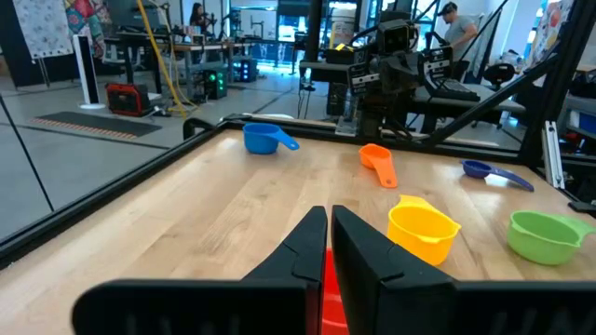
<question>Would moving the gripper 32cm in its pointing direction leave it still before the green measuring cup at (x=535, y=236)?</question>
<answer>no</answer>
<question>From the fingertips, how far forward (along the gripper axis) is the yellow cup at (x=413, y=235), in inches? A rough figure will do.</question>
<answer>8in</answer>
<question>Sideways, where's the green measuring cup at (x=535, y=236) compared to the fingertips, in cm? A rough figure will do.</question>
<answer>right: 27cm</answer>
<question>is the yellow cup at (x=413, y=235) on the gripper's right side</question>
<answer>yes</answer>
